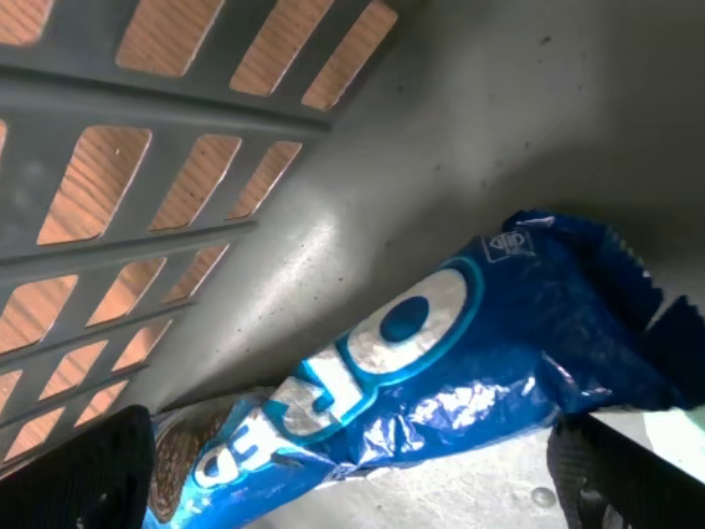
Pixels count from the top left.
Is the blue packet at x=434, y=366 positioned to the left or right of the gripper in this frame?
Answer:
right
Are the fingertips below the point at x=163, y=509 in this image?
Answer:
No.
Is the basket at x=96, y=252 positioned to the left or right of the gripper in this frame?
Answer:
left
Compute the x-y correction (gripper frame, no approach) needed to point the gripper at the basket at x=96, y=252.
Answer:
Left: 0.053 m and up: 0.031 m.
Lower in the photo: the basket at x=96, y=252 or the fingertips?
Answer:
The fingertips.
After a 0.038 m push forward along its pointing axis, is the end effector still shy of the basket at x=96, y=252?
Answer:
No.
